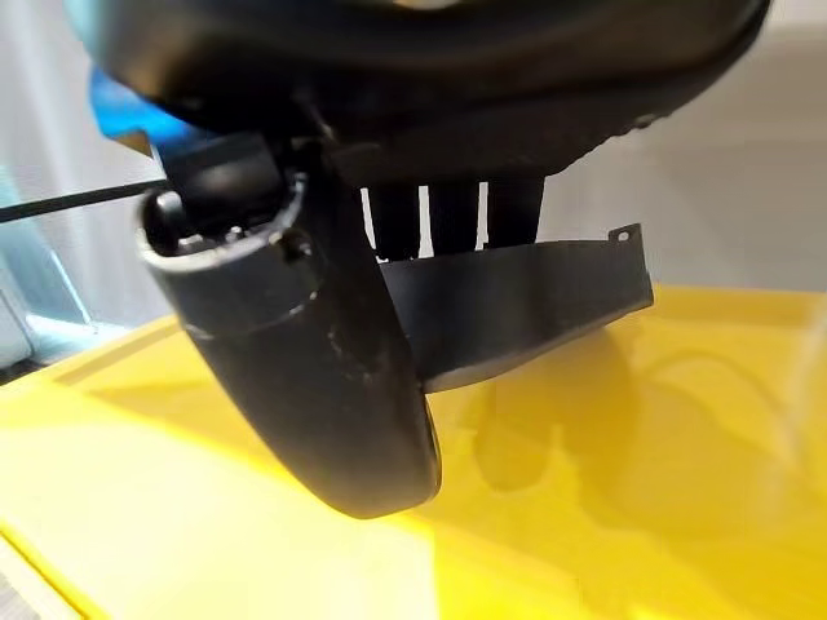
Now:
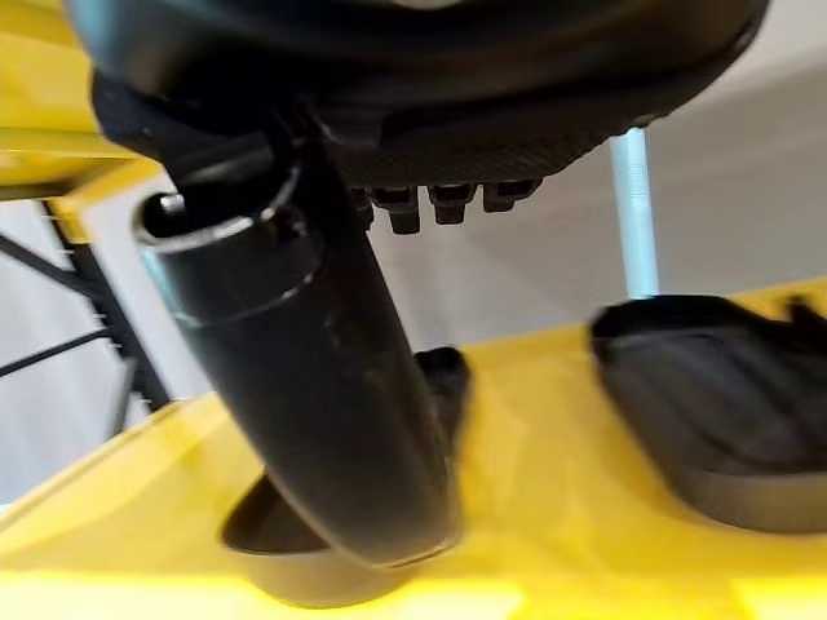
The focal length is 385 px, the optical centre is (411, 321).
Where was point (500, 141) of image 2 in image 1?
on the gripper
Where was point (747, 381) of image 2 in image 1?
out of view
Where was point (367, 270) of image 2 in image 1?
on the gripper
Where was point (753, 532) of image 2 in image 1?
out of view
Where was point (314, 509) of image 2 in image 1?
on the gripper
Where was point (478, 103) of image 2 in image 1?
on the gripper
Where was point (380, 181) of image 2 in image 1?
on the gripper
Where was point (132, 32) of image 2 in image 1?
on the gripper
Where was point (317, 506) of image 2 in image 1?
on the gripper
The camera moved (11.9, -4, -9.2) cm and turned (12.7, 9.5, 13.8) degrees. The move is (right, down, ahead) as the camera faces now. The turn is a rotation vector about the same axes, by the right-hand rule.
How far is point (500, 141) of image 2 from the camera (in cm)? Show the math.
In image 1: it moves with the camera, so can't triangulate
Depth ≈ 6.2 cm
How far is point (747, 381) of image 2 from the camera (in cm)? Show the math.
In image 1: out of view, so can't triangulate
Depth ≈ 20.6 cm
